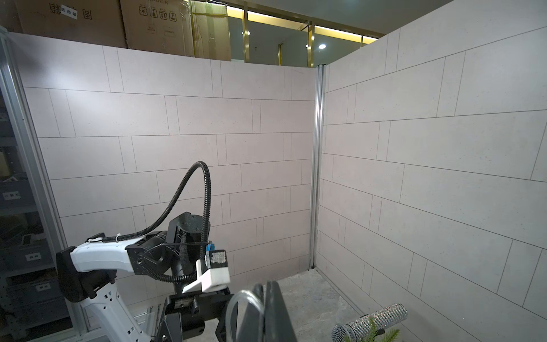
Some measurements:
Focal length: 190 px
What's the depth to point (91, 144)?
approx. 621 millimeters
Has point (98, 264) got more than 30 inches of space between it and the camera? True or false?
false
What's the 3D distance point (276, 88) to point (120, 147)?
approx. 619 millimeters
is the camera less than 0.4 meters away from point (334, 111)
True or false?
false
